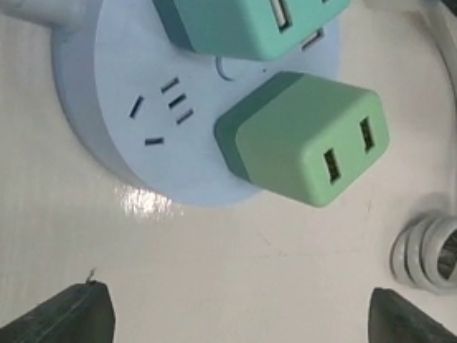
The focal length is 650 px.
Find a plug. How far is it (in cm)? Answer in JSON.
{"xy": [304, 136], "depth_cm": 20.2}
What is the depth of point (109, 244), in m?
0.250
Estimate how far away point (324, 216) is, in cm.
32.7
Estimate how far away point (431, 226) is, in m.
0.384
